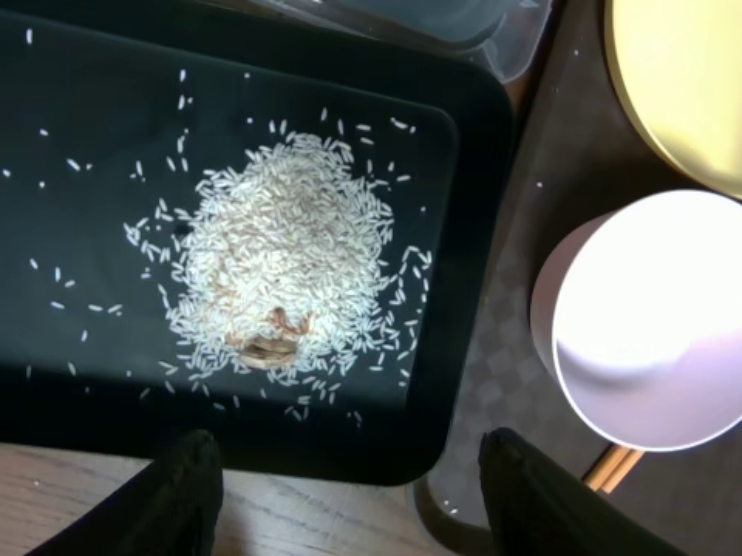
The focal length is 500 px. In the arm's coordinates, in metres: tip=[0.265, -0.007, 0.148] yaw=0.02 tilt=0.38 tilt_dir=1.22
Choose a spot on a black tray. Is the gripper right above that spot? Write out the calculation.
Black tray: at (87, 85)
Going straight down, the gripper lands at: (301, 315)
Gap right in the image ~ -0.095 m
Gap up in the image ~ 0.105 m
Image right, in the arm's axes = (cos(yaw), sin(yaw)) = (cos(0.02), sin(0.02)) = (1.000, 0.020)
Image up, in the arm's axes = (-sin(yaw), cos(yaw)) = (-0.020, 1.000)
Move = gap right * image right + gap up * image up = -0.095 * (1.000, 0.020) + 0.105 * (-0.020, 1.000) = (-0.097, 0.103) m
Goal = tip + move = (0.265, -0.007) + (-0.097, 0.103) = (0.168, 0.096) m
Length of the move = sqrt((-0.097)**2 + 0.103**2) = 0.141 m
Lined up (within 0.02 m)? 0.141 >= 0.02, so no
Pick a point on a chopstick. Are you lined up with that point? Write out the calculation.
Chopstick: at (619, 461)
Going straight down, the gripper lands at: (301, 315)
Gap right in the image ~ 0.174 m
Gap up in the image ~ -0.086 m
Image right, in the arm's axes = (cos(yaw), sin(yaw)) = (cos(0.02), sin(0.02)) = (1.000, 0.020)
Image up, in the arm's axes = (-sin(yaw), cos(yaw)) = (-0.020, 1.000)
Move = gap right * image right + gap up * image up = 0.174 * (1.000, 0.020) + (-0.086) * (-0.020, 1.000) = (0.176, -0.083) m
Goal = tip + move = (0.265, -0.007) + (0.176, -0.083) = (0.441, -0.090) m
Length of the move = sqrt(0.176**2 + (-0.083)**2) = 0.195 m
Lined up (within 0.02 m)? 0.195 >= 0.02, so no
